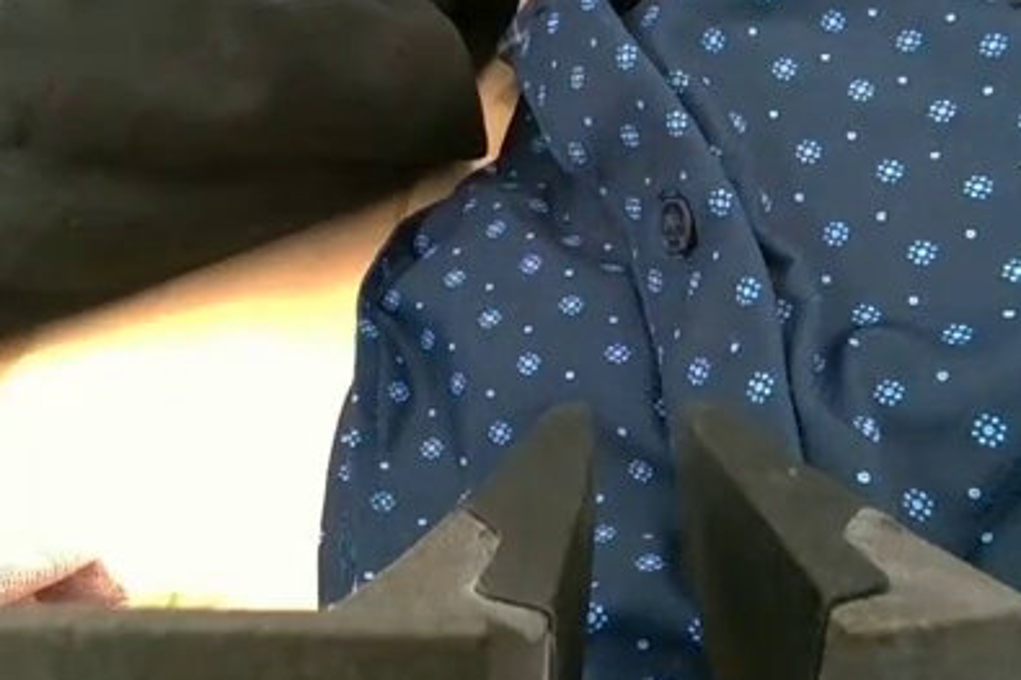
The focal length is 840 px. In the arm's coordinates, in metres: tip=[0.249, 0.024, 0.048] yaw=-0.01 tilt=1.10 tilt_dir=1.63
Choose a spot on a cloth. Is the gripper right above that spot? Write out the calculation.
Cloth: pixel (63, 89)
Going straight down, the gripper lands at: (639, 572)
Offset right in the picture ≈ -0.120 m
Offset up in the picture ≈ 0.099 m
Picture right, in the arm's axes = (cos(yaw), sin(yaw)) = (cos(-0.01), sin(-0.01)) = (1.000, -0.010)
Picture up, in the arm's axes = (-sin(yaw), cos(yaw)) = (0.010, 1.000)
Move = offset right · picture right + offset up · picture up = -0.120 · (1.000, -0.010) + 0.099 · (0.010, 1.000) = (-0.119, 0.100) m
New position = tip + move = (0.249, 0.024) + (-0.119, 0.100) = (0.130, 0.124) m
Length of the move = √((-0.119)² + 0.100²) = 0.155 m
Lined up (within 0.02 m)? 0.155 ≥ 0.02, so no
